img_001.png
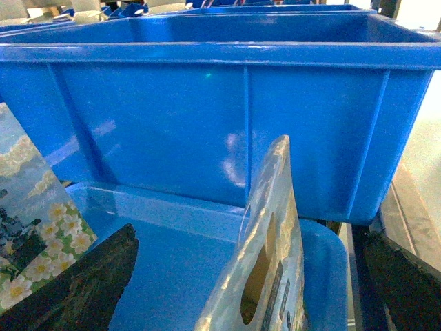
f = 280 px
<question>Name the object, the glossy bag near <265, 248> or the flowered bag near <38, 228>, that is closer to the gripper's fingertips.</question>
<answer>The glossy bag</answer>
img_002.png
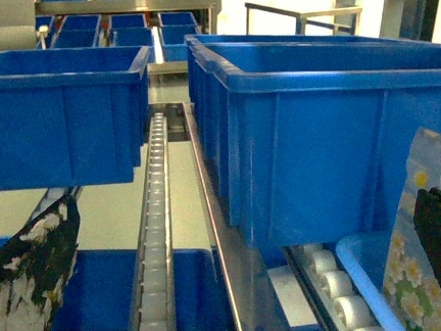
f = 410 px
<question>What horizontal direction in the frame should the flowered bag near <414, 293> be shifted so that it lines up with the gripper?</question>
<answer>Left</answer>
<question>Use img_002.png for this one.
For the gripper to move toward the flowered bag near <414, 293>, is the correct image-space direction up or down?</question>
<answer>Down</answer>
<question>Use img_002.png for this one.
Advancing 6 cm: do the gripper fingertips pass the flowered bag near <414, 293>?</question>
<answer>No</answer>
